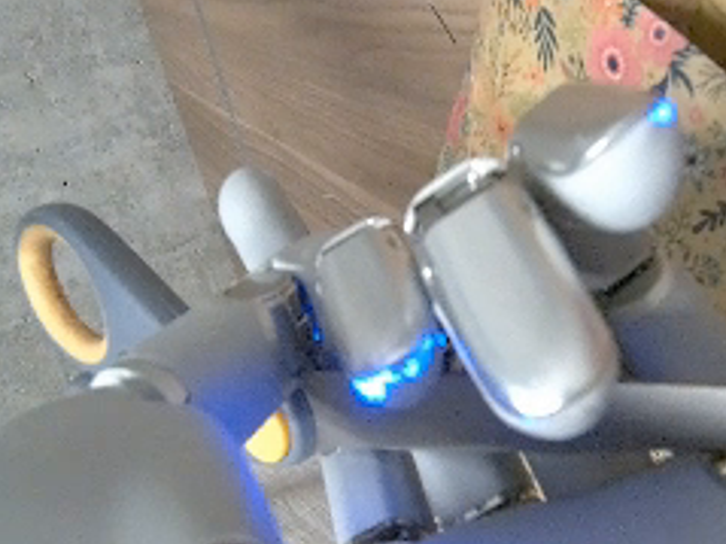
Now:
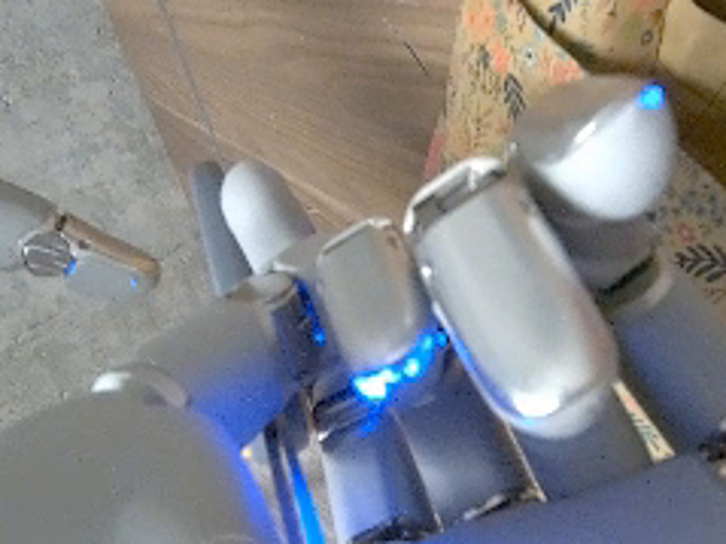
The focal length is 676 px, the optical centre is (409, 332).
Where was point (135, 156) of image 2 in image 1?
[156, 142]
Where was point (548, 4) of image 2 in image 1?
out of view
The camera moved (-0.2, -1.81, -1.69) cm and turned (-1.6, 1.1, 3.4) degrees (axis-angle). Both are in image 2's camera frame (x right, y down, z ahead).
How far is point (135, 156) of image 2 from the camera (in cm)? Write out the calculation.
Match in image 1: (156, 142)
Lens distortion: small, but non-square pixels can throw off triangulation
Estimated depth ≈ 84.9 cm
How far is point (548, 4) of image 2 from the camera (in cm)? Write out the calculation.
Match in image 1: out of view, so can't triangulate
Estimated depth ≈ 18.4 cm
